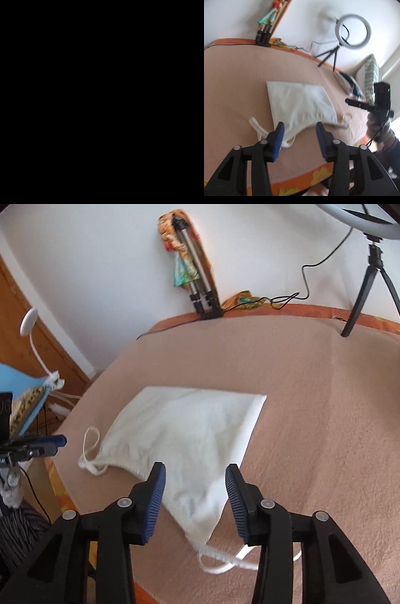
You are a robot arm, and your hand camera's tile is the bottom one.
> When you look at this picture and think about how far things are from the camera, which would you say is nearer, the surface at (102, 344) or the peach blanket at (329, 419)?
The peach blanket at (329, 419)
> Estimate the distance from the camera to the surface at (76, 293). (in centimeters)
79.4 cm
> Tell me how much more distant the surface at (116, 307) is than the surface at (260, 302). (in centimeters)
31.9 cm
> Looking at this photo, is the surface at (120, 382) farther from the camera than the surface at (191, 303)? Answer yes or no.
No
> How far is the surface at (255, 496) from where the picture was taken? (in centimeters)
8.3 cm
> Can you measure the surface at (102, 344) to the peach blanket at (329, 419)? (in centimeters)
133.3 cm
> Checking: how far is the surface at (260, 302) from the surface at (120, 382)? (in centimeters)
42.1 cm
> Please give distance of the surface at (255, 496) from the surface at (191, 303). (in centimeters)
63.7 cm
